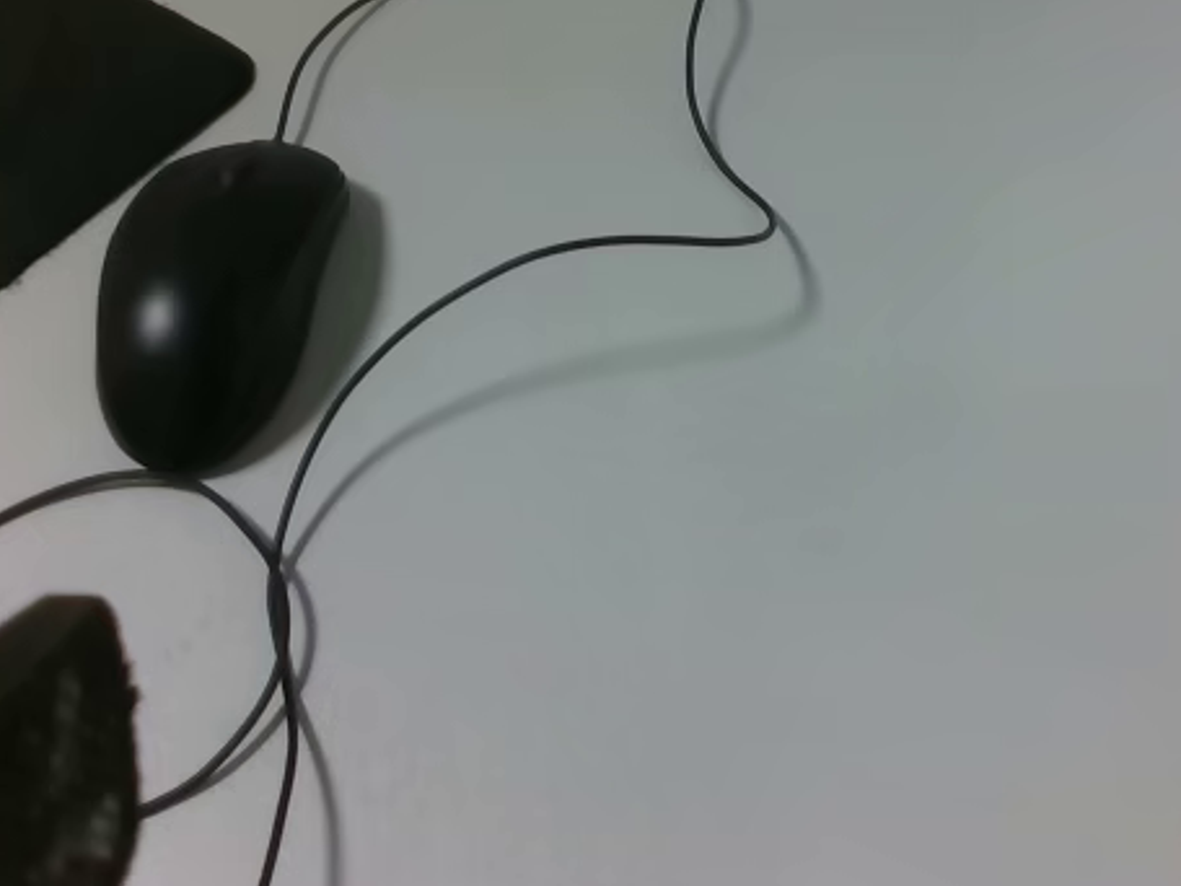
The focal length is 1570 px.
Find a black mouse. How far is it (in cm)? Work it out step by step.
Location: (218, 249)
Opposite edges: (104, 270), (307, 332)
Size in pixels = √((307 − 104)² + (332 − 270)²) = 212 px
Physical size ≈ 5.8 cm
Depth = focal length × physical size ÷ size in pixels = 1570 × 5.8 ÷ 212 = 43.0 cm
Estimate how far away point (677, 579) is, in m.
0.413
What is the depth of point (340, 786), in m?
0.384
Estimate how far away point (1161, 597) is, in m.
0.400
